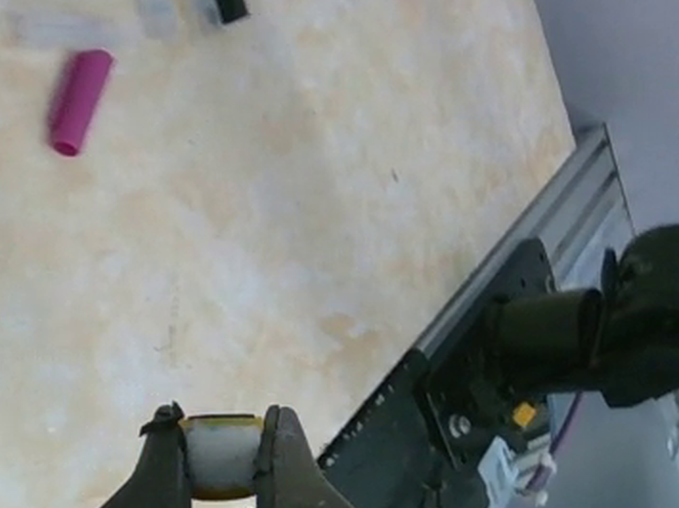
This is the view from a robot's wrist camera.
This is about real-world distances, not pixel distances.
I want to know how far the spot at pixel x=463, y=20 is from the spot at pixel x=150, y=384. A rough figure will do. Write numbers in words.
Thirty-seven centimetres
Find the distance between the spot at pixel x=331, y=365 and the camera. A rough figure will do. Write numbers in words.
Forty centimetres
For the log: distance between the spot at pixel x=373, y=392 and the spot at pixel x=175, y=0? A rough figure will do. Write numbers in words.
Twenty-two centimetres
